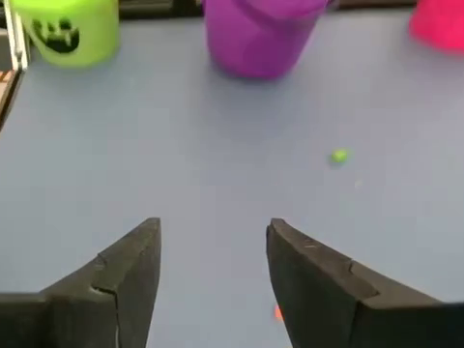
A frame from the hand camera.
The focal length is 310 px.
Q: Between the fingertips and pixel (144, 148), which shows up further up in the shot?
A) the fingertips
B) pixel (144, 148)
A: B
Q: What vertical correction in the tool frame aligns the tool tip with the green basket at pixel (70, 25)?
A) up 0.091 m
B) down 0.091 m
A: A
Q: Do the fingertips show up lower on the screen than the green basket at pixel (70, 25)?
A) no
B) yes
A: B
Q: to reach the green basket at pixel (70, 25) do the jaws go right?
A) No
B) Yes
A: A
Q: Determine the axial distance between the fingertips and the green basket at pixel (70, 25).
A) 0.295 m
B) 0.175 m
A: A
